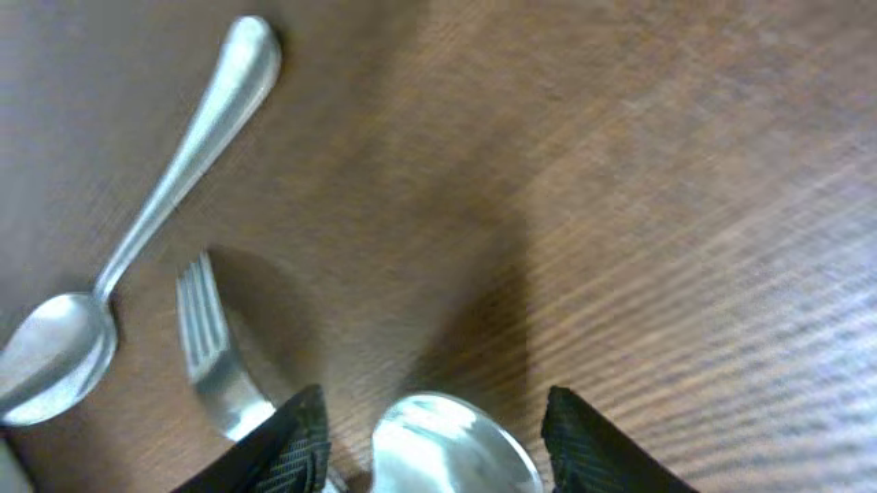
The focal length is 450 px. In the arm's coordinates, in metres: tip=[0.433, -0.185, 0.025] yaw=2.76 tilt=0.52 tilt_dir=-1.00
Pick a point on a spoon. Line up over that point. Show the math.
Spoon: pixel (452, 453)
Going straight down, the gripper lands at: (478, 360)
Offset right in the image ≈ -0.005 m
Offset up in the image ≈ -0.027 m
Image right, in the arm's axes = (cos(yaw), sin(yaw)) = (cos(2.76), sin(2.76)) = (-0.928, 0.372)
Image up, in the arm's axes = (-sin(yaw), cos(yaw)) = (-0.372, -0.928)
Move = offset right × image right + offset up × image up = -0.005 × (-0.928, 0.372) + (-0.027) × (-0.372, -0.928) = (0.015, 0.023) m
New position = tip + move = (0.433, -0.185) + (0.015, 0.023) = (0.448, -0.162) m
Distance to move = √(0.015² + 0.023²) = 0.027 m
Already lined up (within 0.02 m)? 0.027 ≥ 0.02, so no
